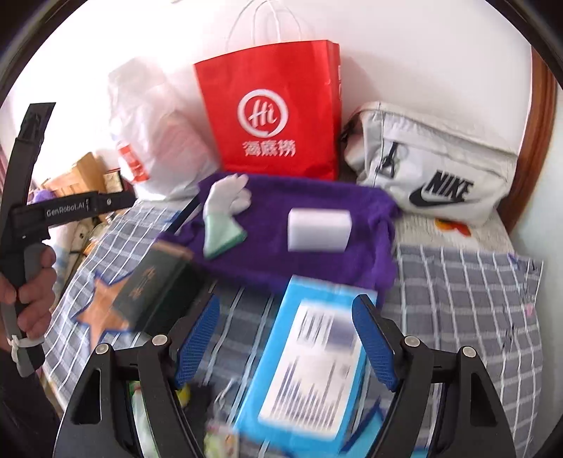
<question>Is the green cuff found to the left or right of the blue box seen at x=312, y=359 in this wrist-cam image?</question>
<answer>Left.</answer>
<question>Compared with the blue box seen at x=312, y=359, is the green cuff closer to the camera or farther from it?</question>
<answer>Farther.</answer>
<question>The dark green book is the target. Which way does the white sponge block seen at x=318, y=229 have to move in the image to reach it, right or left?</question>
<answer>Left.</answer>
<question>If the grey Nike bag seen at x=432, y=165 were picked up and set down at the purple towel seen at x=267, y=235, which way would it have moved across the image: left or right?</question>
<answer>Left.</answer>
<question>To get the blue box seen at x=312, y=359 over to the grey Nike bag seen at x=432, y=165, would it have to move closer to the camera or farther from the camera?</question>
<answer>Farther.</answer>
<question>Can you tell me if the grey Nike bag seen at x=432, y=165 is right or left of the red paper bag seen at x=274, y=109 in this shot?</question>
<answer>Right.</answer>
